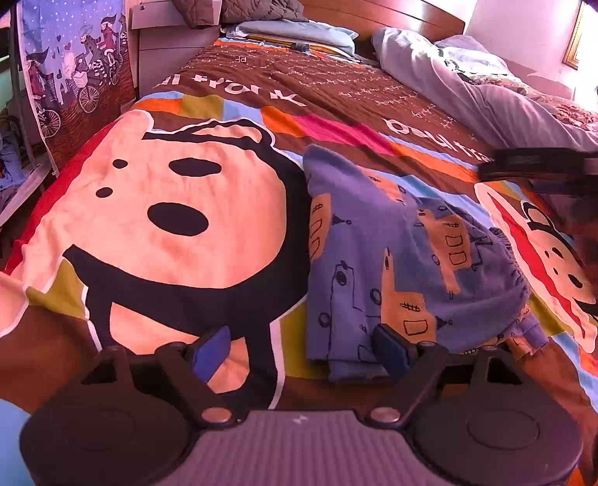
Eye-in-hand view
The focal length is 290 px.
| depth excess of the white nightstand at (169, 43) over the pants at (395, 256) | 83 centimetres |
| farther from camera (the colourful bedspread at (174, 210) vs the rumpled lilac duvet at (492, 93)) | the rumpled lilac duvet |
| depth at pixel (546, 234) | 40 centimetres |
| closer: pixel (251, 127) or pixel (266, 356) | pixel (266, 356) |
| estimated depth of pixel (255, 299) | 17 centimetres |
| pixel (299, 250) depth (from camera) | 21 centimetres |
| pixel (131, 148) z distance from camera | 24 centimetres |
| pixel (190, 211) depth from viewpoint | 21 centimetres |
